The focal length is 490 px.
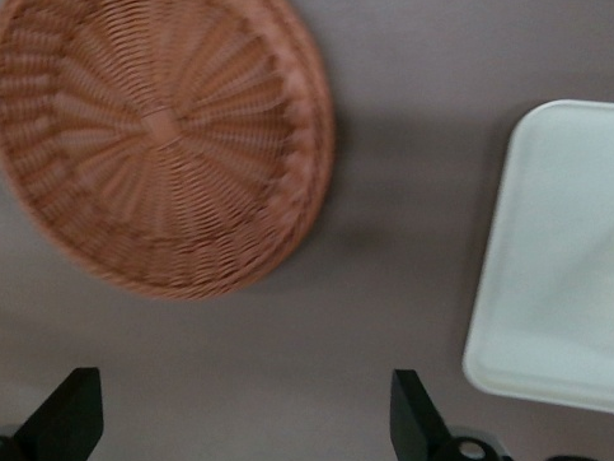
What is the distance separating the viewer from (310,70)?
34.1cm

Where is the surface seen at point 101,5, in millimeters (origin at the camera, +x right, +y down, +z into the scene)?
(-169, -184, 392)

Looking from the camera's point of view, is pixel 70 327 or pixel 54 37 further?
pixel 70 327

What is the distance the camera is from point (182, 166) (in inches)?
17.11

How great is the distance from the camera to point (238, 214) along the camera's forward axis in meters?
0.443

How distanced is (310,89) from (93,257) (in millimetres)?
252

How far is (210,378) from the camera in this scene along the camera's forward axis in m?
0.527

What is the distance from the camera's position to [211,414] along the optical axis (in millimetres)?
543

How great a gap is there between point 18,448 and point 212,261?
33.3 centimetres

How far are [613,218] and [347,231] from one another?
212 mm

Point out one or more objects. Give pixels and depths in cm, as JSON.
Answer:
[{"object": "basket", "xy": [158, 108], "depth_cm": 41.8}, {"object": "tray", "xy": [562, 262], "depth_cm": 41.8}]

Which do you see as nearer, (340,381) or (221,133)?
(221,133)

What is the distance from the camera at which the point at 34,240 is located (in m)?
0.500

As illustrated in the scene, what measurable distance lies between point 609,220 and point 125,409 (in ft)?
1.719

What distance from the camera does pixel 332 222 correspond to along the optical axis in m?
0.441

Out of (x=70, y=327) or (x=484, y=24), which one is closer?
(x=484, y=24)

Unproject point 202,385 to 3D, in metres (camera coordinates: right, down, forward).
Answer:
(-0.113, 0.166, 0.531)

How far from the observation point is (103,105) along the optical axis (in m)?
0.424
